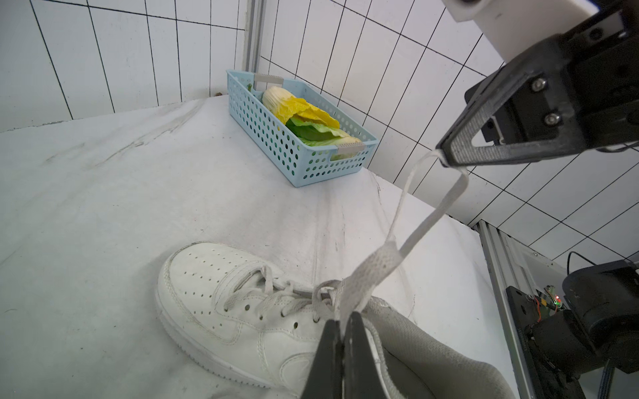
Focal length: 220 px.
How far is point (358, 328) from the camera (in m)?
0.081
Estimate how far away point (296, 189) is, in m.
0.383
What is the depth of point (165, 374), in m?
0.171
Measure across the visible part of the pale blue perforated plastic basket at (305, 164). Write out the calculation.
True size ≈ 30.3 cm
Opposite edges: (227, 77), (350, 173)
Size in pixels = √((350 − 227)² + (173 − 77)²) = 156 px
